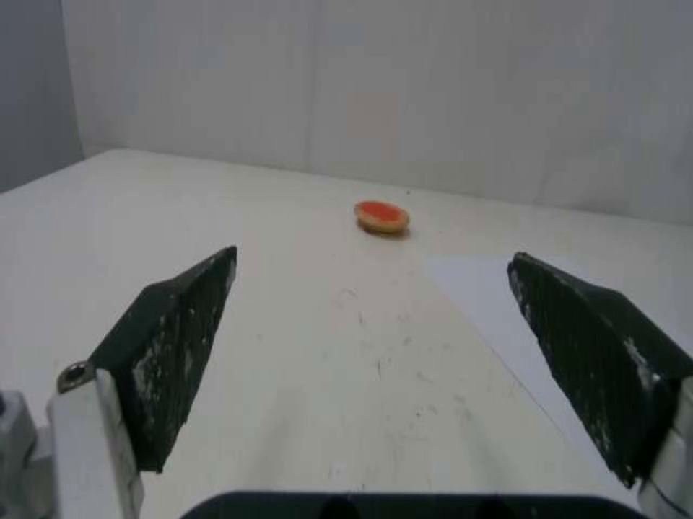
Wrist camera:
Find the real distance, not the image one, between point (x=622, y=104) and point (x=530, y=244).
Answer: 28.8 cm
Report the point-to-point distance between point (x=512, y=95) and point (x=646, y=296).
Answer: 32.0 cm
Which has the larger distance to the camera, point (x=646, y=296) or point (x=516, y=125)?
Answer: point (x=516, y=125)
